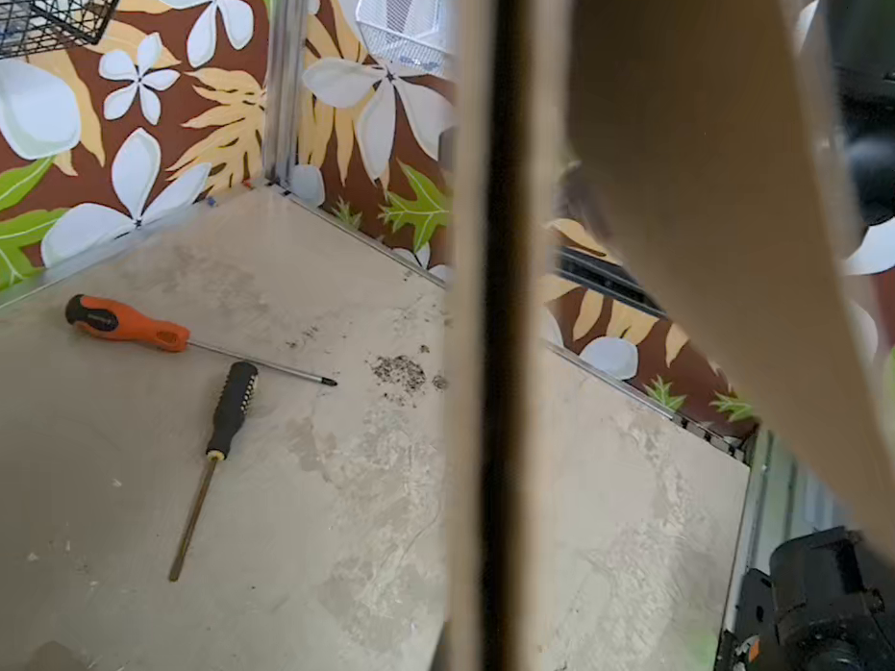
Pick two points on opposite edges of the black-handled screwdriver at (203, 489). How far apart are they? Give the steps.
Actual size ≈ 18.5 cm
Edge pixels: (173, 582), (247, 361)
Apparent size = √((247 - 173)² + (582 - 361)²) = 233 px
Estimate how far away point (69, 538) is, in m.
0.473
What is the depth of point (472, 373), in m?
0.071
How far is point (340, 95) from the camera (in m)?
0.874
